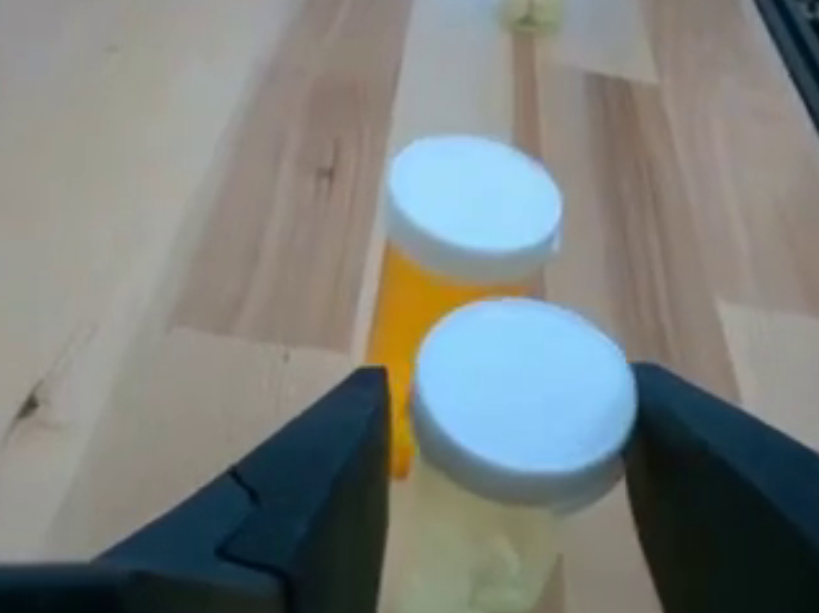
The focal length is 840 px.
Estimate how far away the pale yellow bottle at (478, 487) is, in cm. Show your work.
Actual span ≈ 2.1 cm
Edge pixels: (412, 480), (594, 501)
Apparent span = √((594 − 412)² + (501 − 480)²) = 183 px
Distance = focal length × actual span / apparent span = 840 × 2.1 / 183 = 9.6 cm
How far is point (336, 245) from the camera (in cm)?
19.8
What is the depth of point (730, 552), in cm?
7.4
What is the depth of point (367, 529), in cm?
8.4
